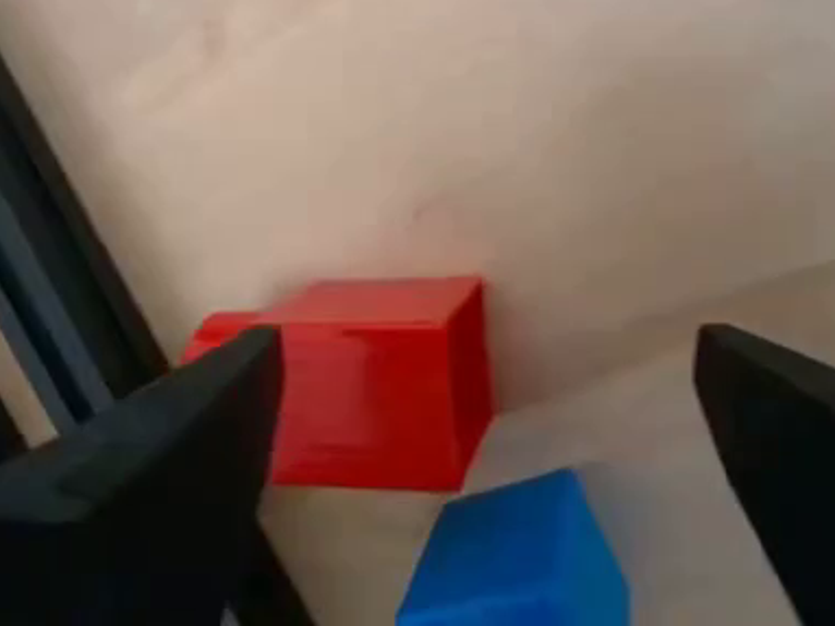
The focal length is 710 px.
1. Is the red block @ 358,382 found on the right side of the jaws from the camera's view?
No.
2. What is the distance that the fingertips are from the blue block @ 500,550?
43 mm.
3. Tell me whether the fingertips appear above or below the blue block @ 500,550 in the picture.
Above.
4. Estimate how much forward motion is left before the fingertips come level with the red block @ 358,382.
7 mm.
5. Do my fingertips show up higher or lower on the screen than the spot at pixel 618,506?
Higher.
